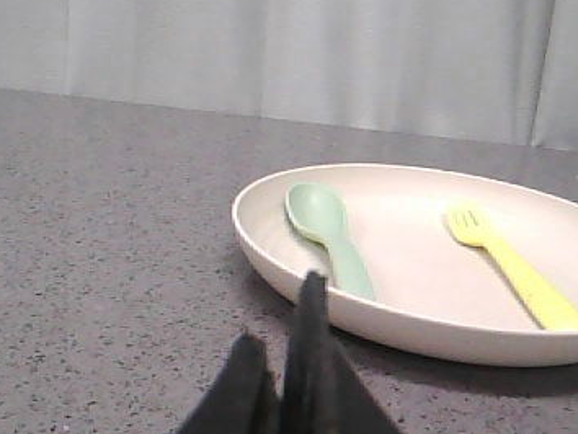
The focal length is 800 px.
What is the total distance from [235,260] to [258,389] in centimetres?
32.6

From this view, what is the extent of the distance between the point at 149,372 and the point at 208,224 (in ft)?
0.58

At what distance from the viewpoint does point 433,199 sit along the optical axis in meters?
0.52

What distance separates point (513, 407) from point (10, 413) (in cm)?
18.9

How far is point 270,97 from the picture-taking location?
0.76m

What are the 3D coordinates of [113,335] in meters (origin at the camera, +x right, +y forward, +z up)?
(-0.074, 0.338, -0.050)

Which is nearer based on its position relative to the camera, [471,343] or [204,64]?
[471,343]

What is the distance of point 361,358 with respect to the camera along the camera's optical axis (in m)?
0.34

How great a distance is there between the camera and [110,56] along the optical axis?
0.74 m

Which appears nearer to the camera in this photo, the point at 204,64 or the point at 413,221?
the point at 413,221

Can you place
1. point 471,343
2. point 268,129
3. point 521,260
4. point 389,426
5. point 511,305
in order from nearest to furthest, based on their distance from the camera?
point 389,426 < point 471,343 < point 511,305 < point 521,260 < point 268,129

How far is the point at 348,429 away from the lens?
9.1 cm

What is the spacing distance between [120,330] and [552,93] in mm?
543

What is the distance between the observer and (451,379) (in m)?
0.34

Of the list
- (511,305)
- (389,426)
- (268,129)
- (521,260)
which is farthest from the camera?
(268,129)

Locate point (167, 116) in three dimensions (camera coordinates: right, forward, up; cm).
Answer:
(-11.0, 72.4, 9.1)

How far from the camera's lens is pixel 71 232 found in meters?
0.44

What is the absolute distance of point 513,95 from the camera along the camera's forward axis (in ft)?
2.48

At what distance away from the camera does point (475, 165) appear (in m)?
0.68

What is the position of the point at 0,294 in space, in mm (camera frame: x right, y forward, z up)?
(-130, 363, -35)

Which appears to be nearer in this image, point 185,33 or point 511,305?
point 511,305

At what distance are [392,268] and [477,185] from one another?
0.374 ft

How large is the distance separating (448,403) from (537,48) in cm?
51.1
